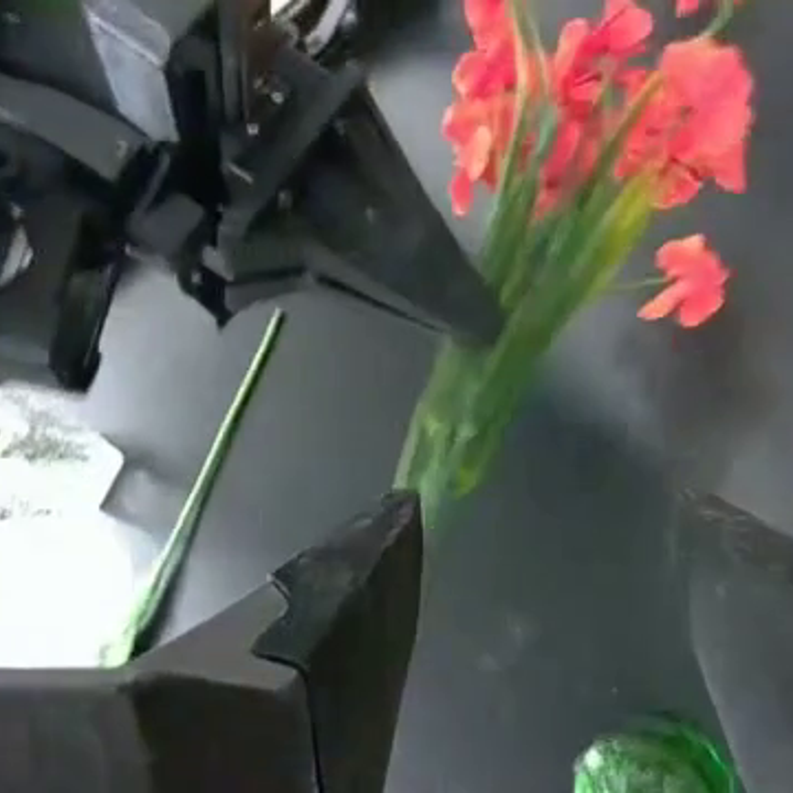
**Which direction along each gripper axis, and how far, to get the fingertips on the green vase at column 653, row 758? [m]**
right by 0.051 meters, down by 0.166 meters, forward by 0.113 meters

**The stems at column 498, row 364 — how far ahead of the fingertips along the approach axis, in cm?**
11.4 centimeters

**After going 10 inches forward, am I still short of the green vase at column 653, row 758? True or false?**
false

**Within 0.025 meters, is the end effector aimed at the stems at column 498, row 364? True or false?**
true

